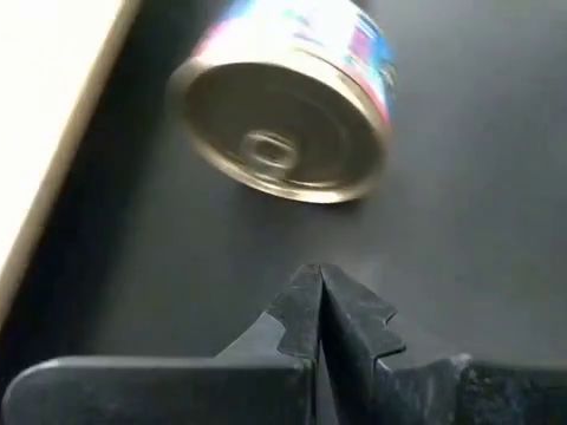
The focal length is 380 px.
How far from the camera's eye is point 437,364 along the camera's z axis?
0.04 metres

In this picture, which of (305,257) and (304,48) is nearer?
(304,48)

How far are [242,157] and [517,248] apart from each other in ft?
0.43

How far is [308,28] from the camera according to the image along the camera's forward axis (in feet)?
0.40

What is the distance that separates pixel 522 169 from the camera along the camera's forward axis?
187 millimetres

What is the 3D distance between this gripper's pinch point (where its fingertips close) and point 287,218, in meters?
0.08

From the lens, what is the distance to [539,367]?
0.04 meters

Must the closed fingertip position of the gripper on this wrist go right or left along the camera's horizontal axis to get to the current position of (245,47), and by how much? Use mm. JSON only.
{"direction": "left", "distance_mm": 23}

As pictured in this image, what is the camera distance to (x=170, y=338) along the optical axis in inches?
6.67

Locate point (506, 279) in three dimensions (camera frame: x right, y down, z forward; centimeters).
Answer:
(9.9, 3.0, 16.8)

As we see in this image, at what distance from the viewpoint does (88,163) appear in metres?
0.21

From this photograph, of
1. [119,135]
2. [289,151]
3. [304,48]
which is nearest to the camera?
[304,48]

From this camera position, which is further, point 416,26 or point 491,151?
point 416,26

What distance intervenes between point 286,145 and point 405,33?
131 millimetres

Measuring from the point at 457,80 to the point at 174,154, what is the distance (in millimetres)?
160

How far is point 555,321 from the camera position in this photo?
0.16m

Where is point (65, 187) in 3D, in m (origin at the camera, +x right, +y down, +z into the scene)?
(-0.115, -0.013, 0.203)

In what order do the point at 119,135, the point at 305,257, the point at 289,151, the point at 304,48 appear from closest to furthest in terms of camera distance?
the point at 304,48 → the point at 289,151 → the point at 305,257 → the point at 119,135

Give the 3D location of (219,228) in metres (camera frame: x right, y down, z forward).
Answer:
(-0.032, 0.008, 0.188)

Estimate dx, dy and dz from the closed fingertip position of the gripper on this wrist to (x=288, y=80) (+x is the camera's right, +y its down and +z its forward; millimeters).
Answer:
(-9, -62, 13)

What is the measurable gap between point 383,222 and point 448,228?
1.19 inches

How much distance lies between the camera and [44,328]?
17.5 cm

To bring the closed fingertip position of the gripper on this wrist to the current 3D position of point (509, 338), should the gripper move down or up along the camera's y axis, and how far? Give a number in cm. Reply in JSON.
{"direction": "down", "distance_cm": 3.3}

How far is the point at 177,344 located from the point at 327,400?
0.07 meters

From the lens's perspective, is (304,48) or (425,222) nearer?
(304,48)

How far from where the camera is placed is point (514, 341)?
158 mm

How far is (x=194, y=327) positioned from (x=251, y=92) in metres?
0.10
